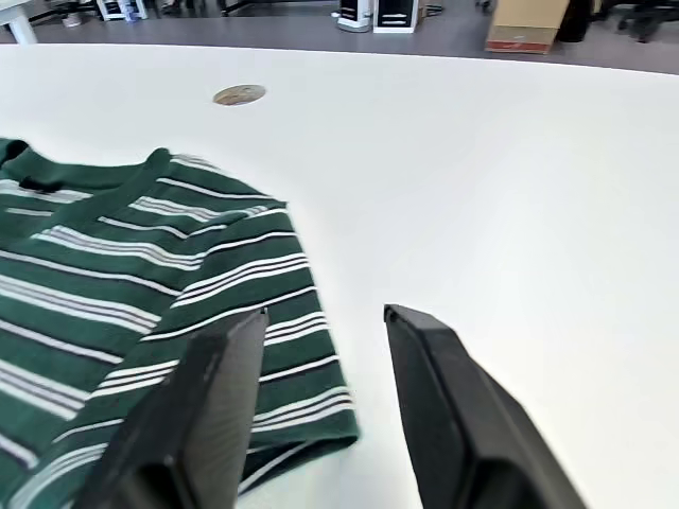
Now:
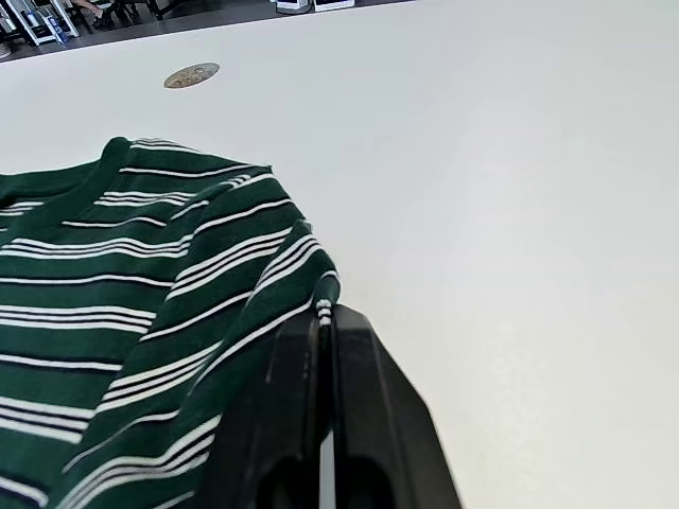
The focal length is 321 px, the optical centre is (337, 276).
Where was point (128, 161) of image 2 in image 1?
[166, 173]
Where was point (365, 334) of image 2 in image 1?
on the gripper
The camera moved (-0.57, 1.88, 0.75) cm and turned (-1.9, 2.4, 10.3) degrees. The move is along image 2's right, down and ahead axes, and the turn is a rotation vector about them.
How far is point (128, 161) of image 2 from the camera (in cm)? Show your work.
Match in image 1: (166, 173)
Lens distortion: small
Corrected for the turn = (166, 173) rotated by (1.9, -2.4, -10.3) degrees = (129, 193)
Shift in y = 193 − 161 = 32 px
Pixels from centre = 193 − 276 = -83 px
Depth = (focal length × move down − pixels from centre × move ahead) ÷ shift = (321 × 1.88 − (-83) × 0.75) ÷ 32 = (603.48 − (-62.25)) ÷ 32 = 665.73 ÷ 32 = 20.8 cm
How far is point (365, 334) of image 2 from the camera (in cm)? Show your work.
Match in image 1: it moves with the camera, so can't triangulate
Depth ≈ 7.6 cm
